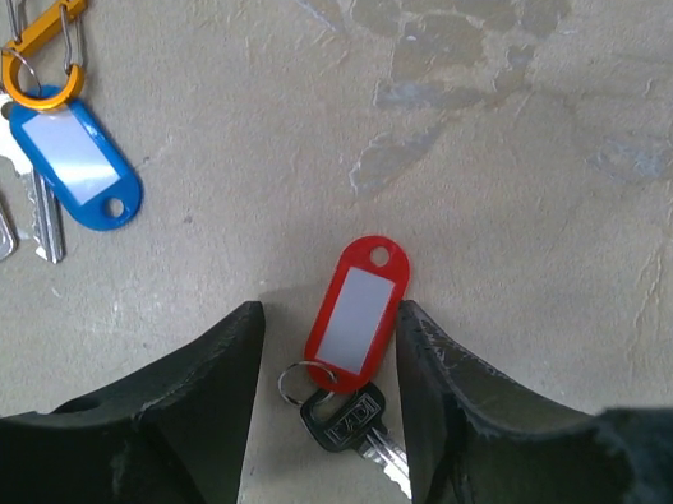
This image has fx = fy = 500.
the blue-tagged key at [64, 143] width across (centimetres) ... 2.2
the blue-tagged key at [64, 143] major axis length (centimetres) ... 4.1
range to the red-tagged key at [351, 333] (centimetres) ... 15.3
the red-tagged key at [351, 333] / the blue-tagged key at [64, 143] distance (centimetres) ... 10.4
